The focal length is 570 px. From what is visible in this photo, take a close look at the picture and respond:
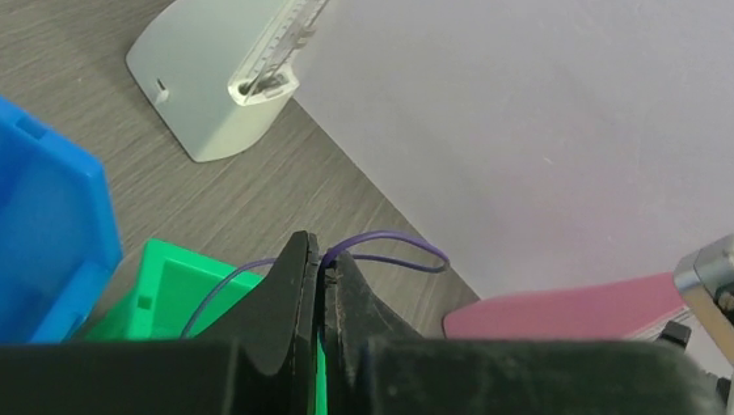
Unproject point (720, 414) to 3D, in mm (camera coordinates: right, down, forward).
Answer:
(21, 12, 35)

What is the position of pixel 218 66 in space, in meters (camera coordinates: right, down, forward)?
(-0.104, -0.099, 0.388)

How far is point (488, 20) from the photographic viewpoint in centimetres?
50.4

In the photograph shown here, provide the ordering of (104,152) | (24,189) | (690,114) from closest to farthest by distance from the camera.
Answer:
(24,189) → (104,152) → (690,114)

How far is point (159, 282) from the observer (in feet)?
0.888

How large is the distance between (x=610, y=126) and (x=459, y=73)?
14.3 cm

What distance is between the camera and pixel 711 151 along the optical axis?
1.647ft

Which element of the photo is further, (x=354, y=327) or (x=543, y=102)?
(x=543, y=102)

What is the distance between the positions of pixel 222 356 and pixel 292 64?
39.9 cm

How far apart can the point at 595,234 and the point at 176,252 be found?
43.8cm

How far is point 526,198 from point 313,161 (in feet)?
0.723

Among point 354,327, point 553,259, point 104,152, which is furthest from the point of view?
point 553,259

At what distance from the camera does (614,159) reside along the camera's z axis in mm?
533

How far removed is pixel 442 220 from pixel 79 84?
1.265ft

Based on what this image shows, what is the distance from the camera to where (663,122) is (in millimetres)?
502

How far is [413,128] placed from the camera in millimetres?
581

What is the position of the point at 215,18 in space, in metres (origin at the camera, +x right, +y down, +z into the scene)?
(-0.104, -0.129, 0.378)

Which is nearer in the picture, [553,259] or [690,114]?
[690,114]

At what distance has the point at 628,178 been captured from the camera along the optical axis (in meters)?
0.538

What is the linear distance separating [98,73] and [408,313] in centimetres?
32.2

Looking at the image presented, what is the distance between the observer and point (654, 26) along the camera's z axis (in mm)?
466

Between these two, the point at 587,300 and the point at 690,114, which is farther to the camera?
the point at 690,114

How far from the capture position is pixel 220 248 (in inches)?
15.91
